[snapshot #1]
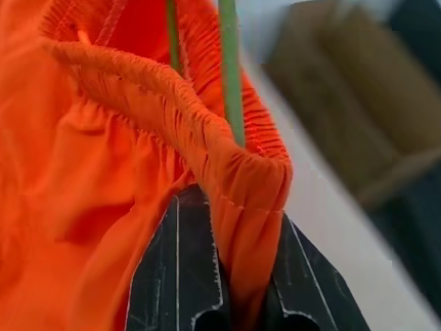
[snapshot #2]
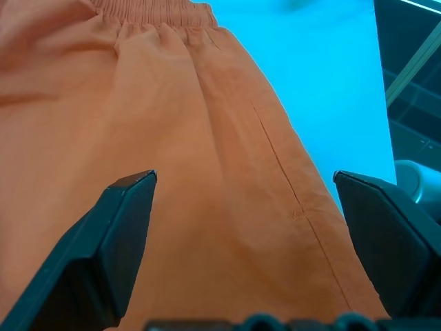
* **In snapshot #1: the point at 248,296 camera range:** 0.067 m
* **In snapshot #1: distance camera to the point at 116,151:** 0.114 m
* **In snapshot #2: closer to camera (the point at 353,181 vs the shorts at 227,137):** The point at 353,181
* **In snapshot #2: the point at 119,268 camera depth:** 0.068 m
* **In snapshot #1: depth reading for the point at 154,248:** 0.068 m
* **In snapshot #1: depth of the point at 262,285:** 0.067 m
